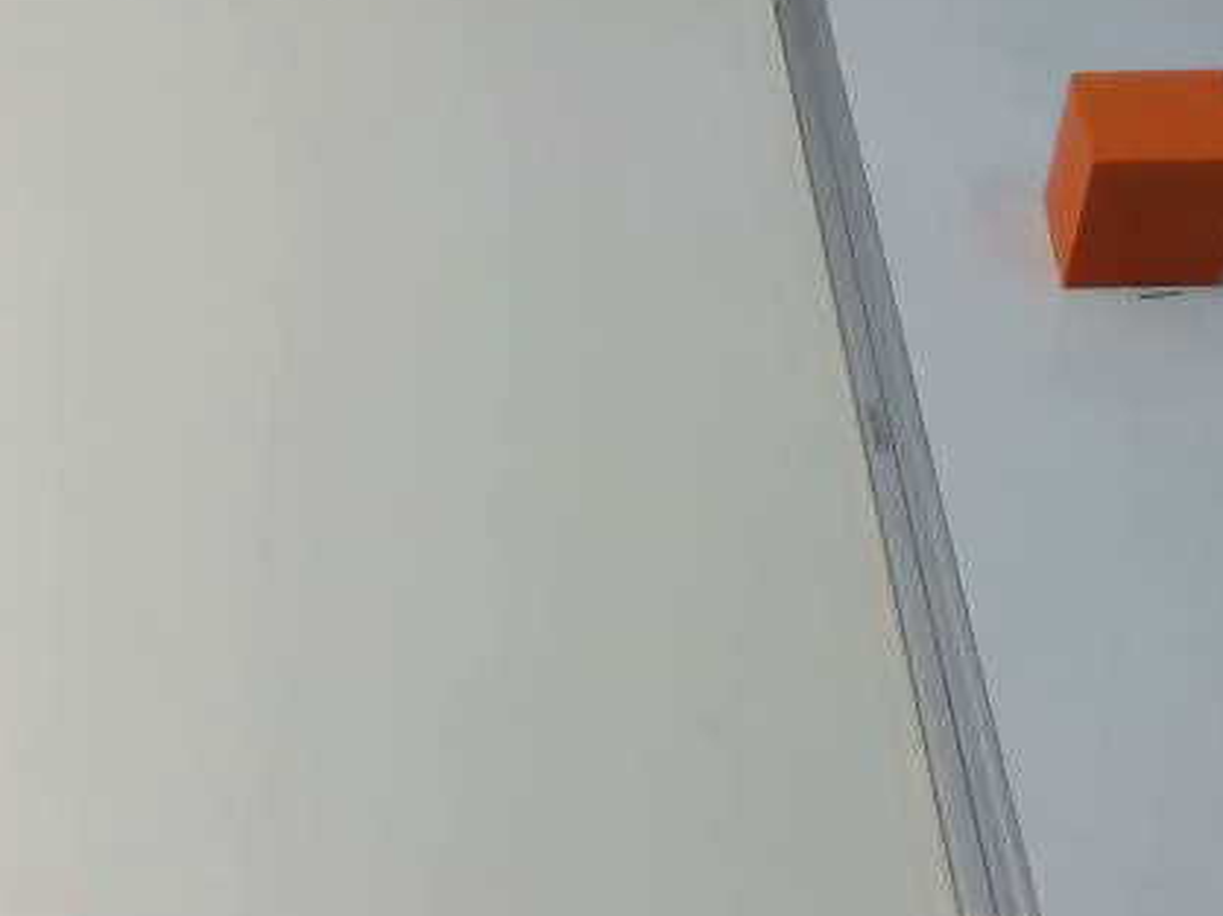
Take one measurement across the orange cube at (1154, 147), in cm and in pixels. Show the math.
True size ≈ 6.7 cm
Edges: (1154, 71), (1154, 288)
Size in the image = 288 - 71 = 217 px
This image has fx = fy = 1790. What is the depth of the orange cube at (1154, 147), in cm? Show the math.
Distance from the camera = focal length * true size / size in the image = 1790 * 6.7 / 217 = 55.3 cm
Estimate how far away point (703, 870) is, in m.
0.46
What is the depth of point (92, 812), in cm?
47.7
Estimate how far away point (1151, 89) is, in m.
0.57
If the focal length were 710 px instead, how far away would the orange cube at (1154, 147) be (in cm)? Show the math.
Distance from the camera = focal length * true size / size in the image = 710 * 6.7 / 217 = 21.9 cm
